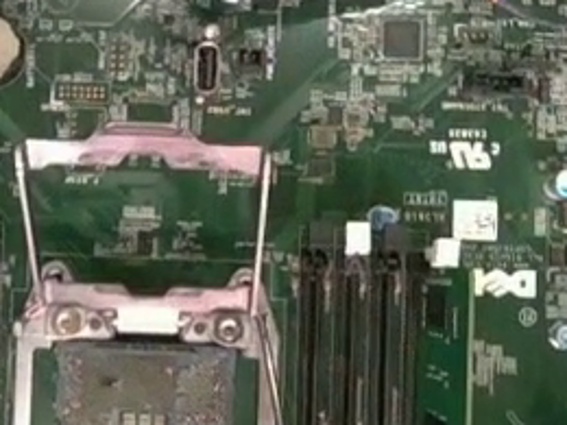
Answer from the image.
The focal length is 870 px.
Less than 10 centimeters between the lens and the thin metal cpu cover seen at <145, 142>?
No.
Distance from camera to the point at <548, 168>: does it exceed 34 centimeters?
No.
Q: distance between the thin metal cpu cover seen at <145, 142> and the green motherboard seen at <539, 164>? [cm]
11.6 centimeters.
